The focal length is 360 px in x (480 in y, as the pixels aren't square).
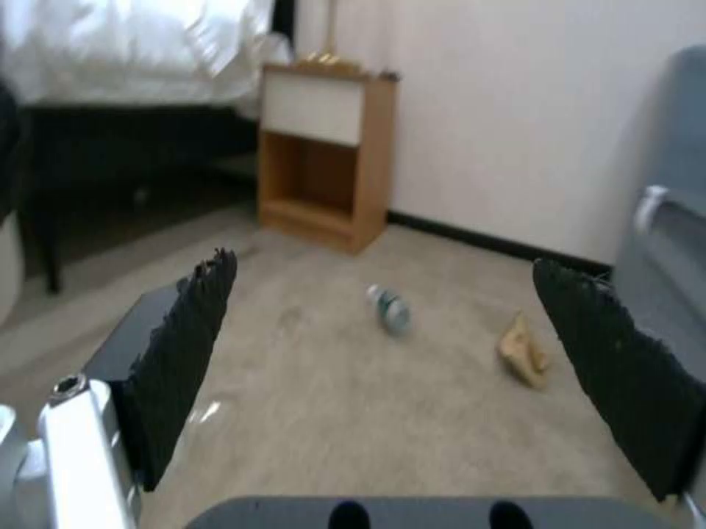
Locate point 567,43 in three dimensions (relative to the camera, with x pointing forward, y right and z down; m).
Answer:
(1.181, 0.712, -0.557)

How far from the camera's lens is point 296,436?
0.586 meters

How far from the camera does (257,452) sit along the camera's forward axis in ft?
1.809

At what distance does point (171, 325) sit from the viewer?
0.080 meters

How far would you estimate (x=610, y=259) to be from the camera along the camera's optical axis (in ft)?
4.117

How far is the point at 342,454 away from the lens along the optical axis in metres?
0.568

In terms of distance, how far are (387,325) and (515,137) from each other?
0.818 meters

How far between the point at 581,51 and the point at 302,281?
3.509 feet

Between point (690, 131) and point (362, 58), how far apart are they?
1.078 meters

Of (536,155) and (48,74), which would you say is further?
(536,155)

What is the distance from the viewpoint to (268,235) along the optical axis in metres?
1.274

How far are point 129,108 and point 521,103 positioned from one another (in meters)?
1.227

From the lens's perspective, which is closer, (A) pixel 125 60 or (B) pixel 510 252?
(A) pixel 125 60

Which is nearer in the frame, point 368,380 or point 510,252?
point 368,380

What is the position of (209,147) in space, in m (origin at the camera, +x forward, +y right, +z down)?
(1.164, -0.473, -0.291)

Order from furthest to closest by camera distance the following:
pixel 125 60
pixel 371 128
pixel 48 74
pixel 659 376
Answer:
pixel 371 128, pixel 125 60, pixel 48 74, pixel 659 376

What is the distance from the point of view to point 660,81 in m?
1.103

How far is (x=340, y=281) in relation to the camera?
1057 mm

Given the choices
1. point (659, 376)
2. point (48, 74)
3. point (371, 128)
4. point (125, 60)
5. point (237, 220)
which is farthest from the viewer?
point (237, 220)

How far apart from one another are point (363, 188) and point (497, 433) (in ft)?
2.416

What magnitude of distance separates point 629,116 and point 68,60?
5.026 feet

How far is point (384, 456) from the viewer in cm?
57.5

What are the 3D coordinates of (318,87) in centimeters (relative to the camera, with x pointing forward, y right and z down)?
(112.3, -11.3, -42.2)
